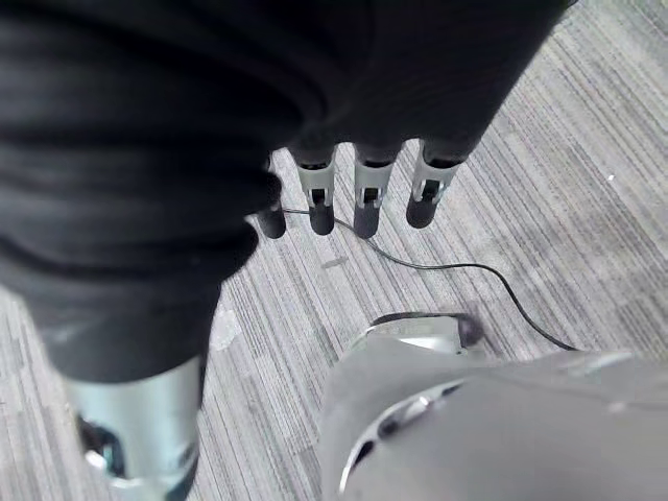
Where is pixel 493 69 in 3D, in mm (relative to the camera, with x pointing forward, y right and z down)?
(73, 39, -44)

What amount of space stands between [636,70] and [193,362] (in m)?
0.873

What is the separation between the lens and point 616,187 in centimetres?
57.0

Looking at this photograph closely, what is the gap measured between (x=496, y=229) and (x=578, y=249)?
0.136 m

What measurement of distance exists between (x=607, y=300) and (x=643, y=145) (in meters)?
0.279

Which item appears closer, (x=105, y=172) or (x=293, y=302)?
(x=105, y=172)

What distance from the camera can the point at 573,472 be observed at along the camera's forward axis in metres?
0.159

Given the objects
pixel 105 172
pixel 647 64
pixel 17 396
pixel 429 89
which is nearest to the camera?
pixel 105 172

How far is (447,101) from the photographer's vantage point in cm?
8.1

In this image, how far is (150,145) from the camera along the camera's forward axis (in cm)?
4.9

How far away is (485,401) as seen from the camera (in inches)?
6.35

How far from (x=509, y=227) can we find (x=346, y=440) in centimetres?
55.7

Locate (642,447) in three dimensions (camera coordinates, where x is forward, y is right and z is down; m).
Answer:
(0.178, 0.180, 0.100)

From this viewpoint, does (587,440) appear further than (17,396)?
No

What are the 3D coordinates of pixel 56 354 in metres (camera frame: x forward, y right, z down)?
(0.061, -0.049, 0.016)

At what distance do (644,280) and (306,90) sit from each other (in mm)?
735

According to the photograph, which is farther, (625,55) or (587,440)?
(625,55)

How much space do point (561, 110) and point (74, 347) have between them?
79.6cm

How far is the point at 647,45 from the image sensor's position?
579 millimetres

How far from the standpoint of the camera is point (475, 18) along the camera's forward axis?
0.061 meters

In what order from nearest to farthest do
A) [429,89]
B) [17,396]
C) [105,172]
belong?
1. [105,172]
2. [429,89]
3. [17,396]

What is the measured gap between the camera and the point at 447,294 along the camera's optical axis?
61.9 centimetres

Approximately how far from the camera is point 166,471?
0.269 ft
